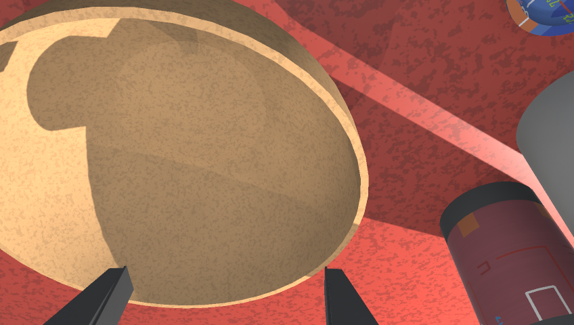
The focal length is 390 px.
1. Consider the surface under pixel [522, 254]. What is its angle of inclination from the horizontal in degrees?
around 90°
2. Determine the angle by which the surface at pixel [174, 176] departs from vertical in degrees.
around 55°
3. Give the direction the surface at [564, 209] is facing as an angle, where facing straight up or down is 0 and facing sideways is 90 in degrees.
around 87°
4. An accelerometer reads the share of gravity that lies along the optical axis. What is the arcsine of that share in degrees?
around 48°
